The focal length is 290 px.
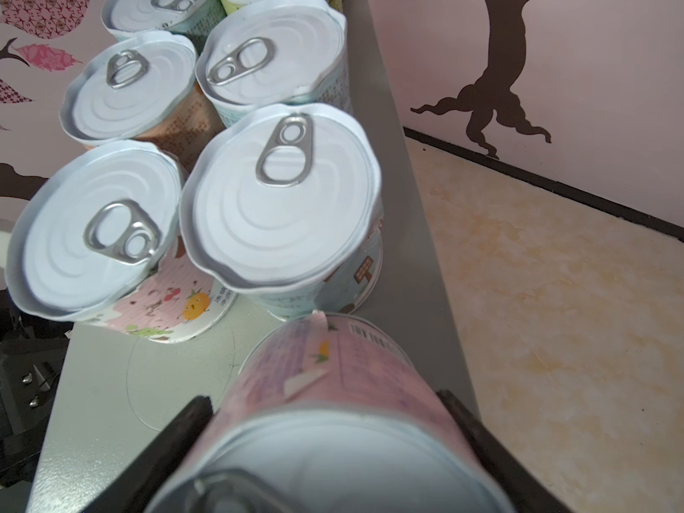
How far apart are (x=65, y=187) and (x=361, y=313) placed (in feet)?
0.469

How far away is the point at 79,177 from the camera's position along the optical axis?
11.7 cm

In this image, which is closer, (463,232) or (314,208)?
(314,208)

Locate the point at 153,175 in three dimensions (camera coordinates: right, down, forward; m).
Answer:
(-0.079, -0.032, 0.113)

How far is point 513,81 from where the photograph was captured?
1.560 ft

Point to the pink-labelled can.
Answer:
(323, 377)

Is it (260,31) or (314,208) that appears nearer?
(314,208)

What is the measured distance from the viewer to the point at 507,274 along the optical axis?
1.614 feet

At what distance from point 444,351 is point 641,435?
461mm

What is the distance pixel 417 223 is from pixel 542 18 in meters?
0.437

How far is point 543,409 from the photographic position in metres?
0.422

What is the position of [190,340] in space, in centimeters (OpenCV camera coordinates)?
(-8.0, 4.1, 14.8)

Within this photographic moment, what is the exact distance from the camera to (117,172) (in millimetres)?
116

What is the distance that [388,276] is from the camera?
5.86 inches

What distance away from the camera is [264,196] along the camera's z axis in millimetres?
101

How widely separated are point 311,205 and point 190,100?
0.091 meters

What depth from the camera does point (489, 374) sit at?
1.455ft

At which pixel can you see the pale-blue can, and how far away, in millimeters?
(278, 222), 97 millimeters
